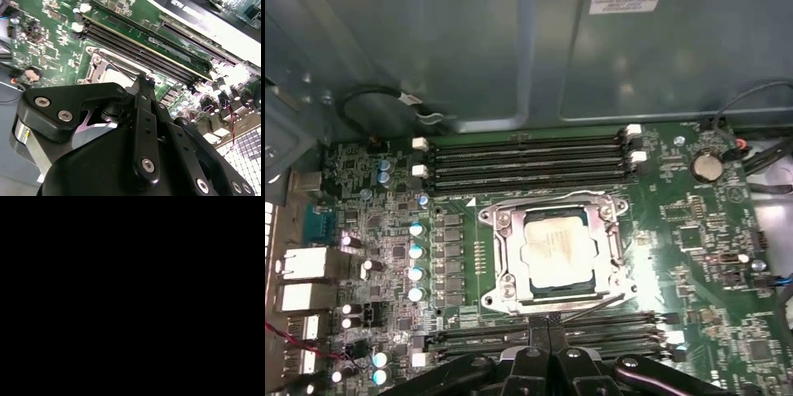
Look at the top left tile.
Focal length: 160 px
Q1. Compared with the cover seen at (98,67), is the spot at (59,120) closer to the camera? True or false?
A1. true

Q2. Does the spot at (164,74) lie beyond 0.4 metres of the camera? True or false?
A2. false

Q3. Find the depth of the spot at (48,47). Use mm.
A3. 198 millimetres

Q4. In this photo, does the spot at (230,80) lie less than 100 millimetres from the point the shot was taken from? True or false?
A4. false

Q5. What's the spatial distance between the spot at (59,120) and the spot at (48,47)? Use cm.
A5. 16.4 centimetres

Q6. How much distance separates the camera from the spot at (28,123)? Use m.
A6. 0.070 metres

